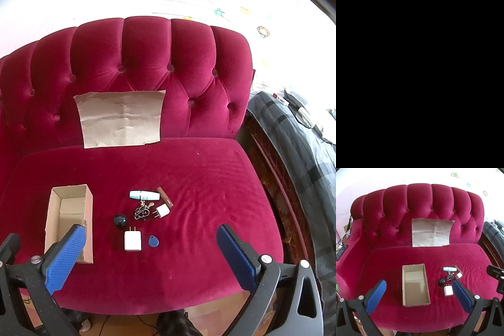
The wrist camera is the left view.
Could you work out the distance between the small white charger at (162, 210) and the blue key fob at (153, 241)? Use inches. 3.5 in.
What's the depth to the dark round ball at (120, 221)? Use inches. 15.3 in.
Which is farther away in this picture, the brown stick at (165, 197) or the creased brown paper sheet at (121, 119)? The creased brown paper sheet.
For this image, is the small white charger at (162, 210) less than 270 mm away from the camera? Nope.
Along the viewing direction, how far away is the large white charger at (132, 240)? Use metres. 0.373 m.
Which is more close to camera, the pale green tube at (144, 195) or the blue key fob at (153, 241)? The blue key fob.
